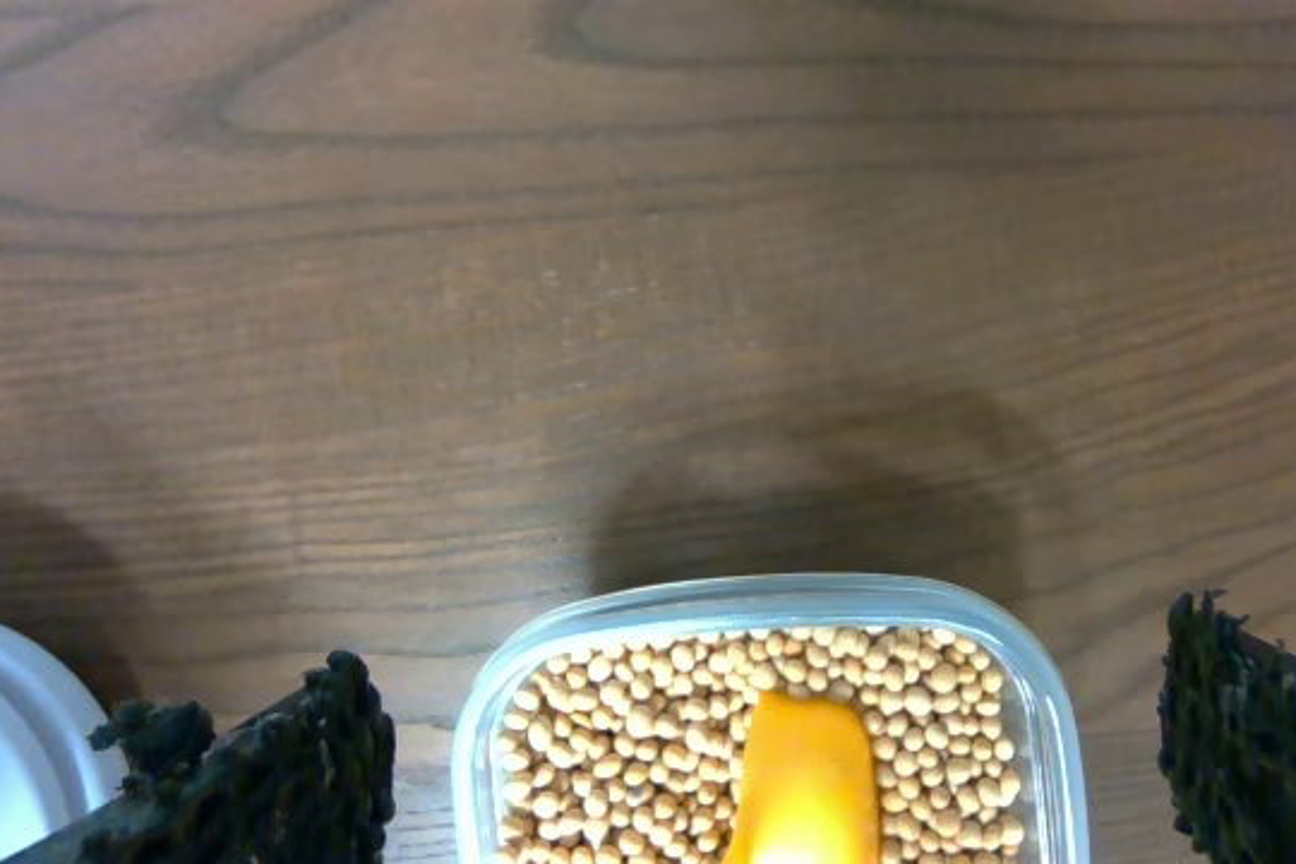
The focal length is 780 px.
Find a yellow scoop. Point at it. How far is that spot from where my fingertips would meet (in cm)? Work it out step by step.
Where the fingertips would meet: pixel (744, 714), depth ≈ 9.5 cm
Yellow scoop: pixel (810, 788), depth ≈ 19.0 cm
Forward = object depth − fingertip depth = 19.0 − 9.5 = 9.5 cm
Right of the fingertips ≈ 1.6 cm
Down from the fingertips ≈ 5.3 cm
Distance = √(forward² + right² + down²) = √(9.5² + 1.6² + 5.3²) = 11.0 cm
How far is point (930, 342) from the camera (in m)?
0.263
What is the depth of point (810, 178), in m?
0.263
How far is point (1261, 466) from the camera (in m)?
0.258
